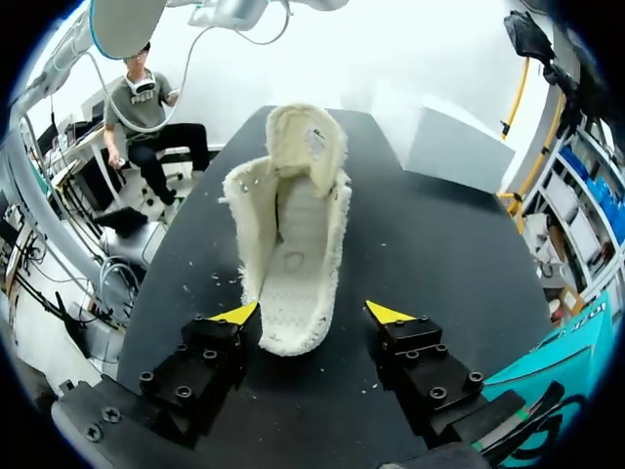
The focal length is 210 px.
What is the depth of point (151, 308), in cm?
16.3
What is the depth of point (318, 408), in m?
0.127
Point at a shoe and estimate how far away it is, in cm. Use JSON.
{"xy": [292, 224], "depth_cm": 24.4}
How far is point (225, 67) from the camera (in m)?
1.035
